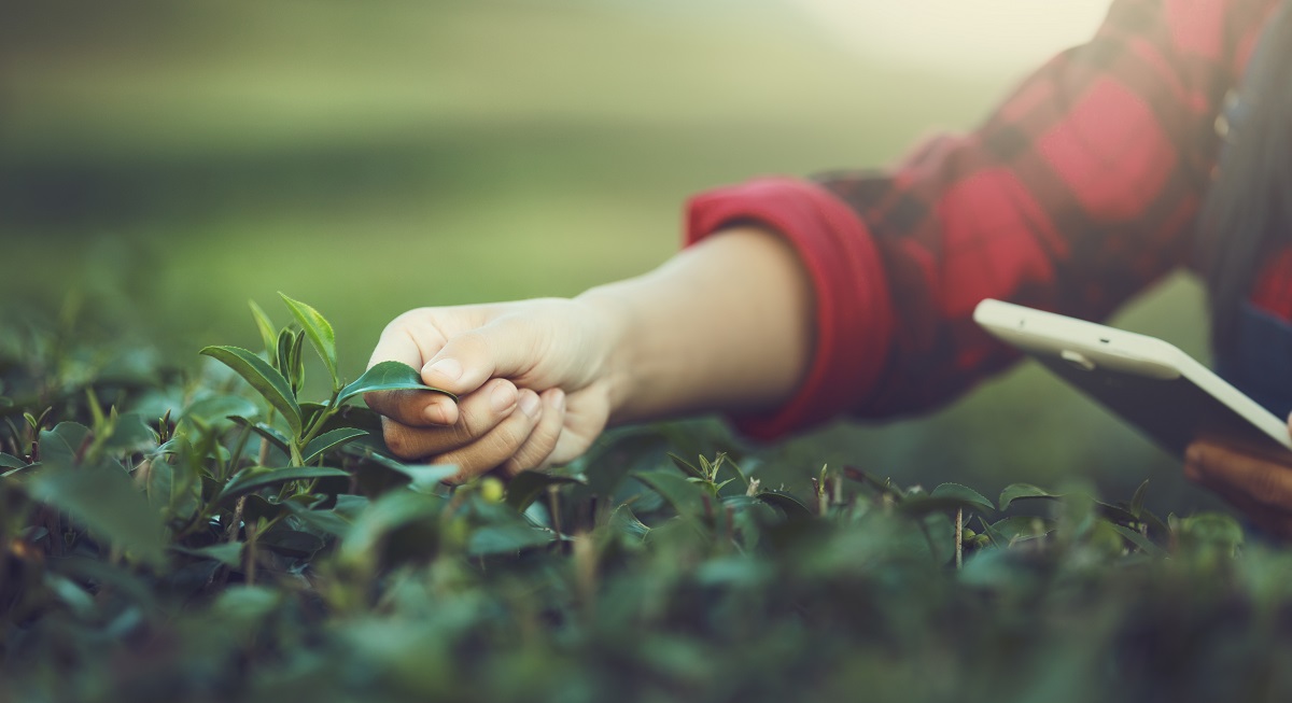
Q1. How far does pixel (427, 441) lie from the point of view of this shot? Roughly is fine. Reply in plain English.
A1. The photo places pixel (427, 441) at a depth of 56 centimetres.

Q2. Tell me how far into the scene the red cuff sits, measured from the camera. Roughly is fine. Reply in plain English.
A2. The depth at the red cuff is 77 centimetres.

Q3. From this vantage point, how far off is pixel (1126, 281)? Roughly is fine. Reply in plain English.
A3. Pixel (1126, 281) lies at roughly 85 centimetres from the camera.

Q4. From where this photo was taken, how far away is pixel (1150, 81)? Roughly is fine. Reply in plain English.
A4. Along the camera's viewing axis, pixel (1150, 81) is 81 centimetres out.

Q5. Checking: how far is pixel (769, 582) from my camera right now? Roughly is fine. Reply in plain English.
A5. Seen from the camera, pixel (769, 582) lies at a depth of 40 centimetres.

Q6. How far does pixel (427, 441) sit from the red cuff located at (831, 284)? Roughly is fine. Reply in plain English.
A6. As the crow flies, the red cuff located at (831, 284) to pixel (427, 441) is 29 centimetres.

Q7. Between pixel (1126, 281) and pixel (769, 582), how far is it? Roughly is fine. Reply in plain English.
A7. The estimated distance from pixel (1126, 281) to pixel (769, 582) is 52 centimetres.

